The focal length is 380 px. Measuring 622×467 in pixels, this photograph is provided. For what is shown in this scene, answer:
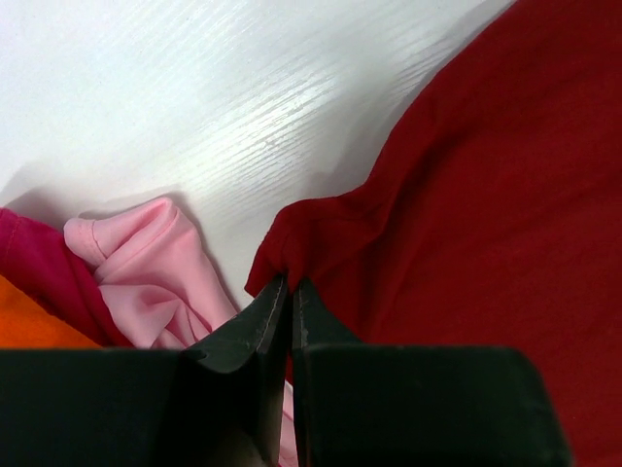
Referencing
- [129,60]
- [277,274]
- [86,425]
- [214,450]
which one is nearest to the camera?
[86,425]

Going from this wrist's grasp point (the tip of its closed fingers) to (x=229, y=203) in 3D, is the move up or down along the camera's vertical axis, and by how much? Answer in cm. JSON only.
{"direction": "up", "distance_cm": 3.4}

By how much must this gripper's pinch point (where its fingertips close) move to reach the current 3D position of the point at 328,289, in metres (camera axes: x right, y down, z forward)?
(0.015, 0.005, 0.021)

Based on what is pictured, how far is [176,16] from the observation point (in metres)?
0.153

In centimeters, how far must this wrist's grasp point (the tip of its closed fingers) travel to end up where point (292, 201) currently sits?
4.3

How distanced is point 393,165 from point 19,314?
15.8 centimetres

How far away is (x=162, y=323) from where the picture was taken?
0.576 ft

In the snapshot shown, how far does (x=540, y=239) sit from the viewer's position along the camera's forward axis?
16.4 cm

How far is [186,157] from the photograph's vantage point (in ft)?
0.573

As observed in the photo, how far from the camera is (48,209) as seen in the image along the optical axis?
194 millimetres

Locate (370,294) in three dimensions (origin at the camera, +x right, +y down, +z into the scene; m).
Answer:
(0.029, 0.025, 0.174)

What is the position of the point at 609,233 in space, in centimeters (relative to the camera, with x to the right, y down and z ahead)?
(12.9, -0.3, 16.0)

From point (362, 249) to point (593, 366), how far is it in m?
0.125

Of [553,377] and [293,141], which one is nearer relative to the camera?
[553,377]

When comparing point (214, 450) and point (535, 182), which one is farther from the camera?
point (535, 182)

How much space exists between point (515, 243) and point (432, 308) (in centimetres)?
4.7

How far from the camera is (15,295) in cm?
14.9

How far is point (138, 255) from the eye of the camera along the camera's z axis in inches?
7.11

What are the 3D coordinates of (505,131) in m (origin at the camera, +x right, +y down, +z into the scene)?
(0.079, -0.043, 0.150)

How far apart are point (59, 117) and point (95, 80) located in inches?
1.06

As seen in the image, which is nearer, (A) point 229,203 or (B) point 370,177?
(B) point 370,177

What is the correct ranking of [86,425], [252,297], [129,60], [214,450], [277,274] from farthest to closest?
[129,60], [277,274], [252,297], [214,450], [86,425]

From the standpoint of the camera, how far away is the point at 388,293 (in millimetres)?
172

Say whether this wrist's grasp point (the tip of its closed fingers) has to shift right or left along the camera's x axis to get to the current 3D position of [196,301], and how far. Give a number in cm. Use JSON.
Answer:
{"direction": "left", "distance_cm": 5.0}

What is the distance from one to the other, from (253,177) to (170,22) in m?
0.071

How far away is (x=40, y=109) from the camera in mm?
176

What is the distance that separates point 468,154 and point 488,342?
9.3cm
